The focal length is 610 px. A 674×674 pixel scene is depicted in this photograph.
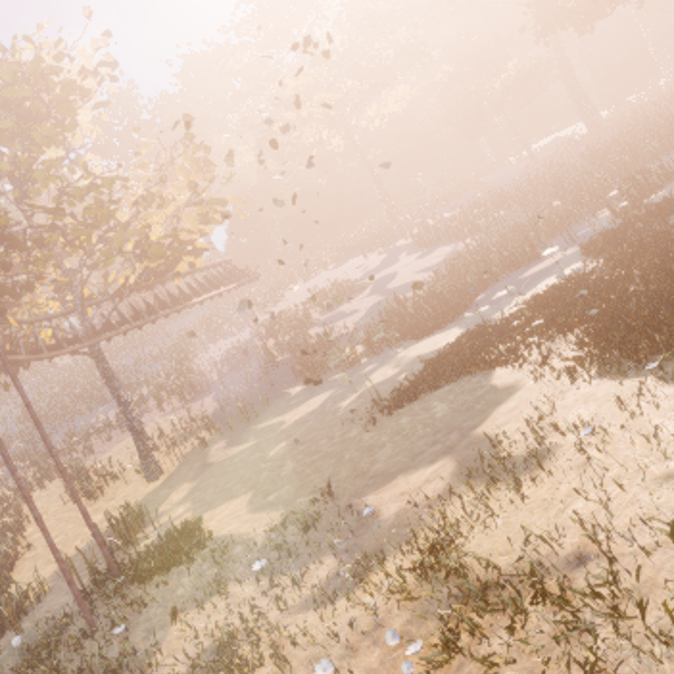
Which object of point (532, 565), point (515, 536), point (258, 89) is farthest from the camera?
point (258, 89)

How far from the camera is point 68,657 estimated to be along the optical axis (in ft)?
43.9

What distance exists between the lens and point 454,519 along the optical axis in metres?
11.1

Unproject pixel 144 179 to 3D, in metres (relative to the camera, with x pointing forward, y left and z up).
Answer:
(25.22, 8.43, 6.89)

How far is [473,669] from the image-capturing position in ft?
25.7

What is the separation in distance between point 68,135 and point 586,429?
80.7 feet

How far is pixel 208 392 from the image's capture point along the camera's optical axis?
34712mm

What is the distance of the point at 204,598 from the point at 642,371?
923 cm

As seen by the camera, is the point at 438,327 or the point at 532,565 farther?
the point at 438,327

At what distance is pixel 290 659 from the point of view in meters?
9.76

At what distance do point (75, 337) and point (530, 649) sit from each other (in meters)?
23.8

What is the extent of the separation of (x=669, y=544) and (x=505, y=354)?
983 cm

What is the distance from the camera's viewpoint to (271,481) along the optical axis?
18038mm

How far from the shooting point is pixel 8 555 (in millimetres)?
25505

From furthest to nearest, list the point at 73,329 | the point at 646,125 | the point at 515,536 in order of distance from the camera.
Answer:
the point at 646,125 → the point at 73,329 → the point at 515,536

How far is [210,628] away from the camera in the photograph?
1190 centimetres

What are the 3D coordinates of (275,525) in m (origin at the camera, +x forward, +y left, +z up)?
(14.28, 1.49, -4.05)

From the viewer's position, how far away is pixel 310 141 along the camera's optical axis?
60.9 m

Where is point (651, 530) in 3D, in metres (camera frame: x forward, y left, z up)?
(7.68, -3.25, -1.98)

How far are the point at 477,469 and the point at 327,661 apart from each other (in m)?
4.14

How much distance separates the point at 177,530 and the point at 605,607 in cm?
1194

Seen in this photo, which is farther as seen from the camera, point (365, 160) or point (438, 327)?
point (365, 160)

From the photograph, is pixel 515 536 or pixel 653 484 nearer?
pixel 653 484
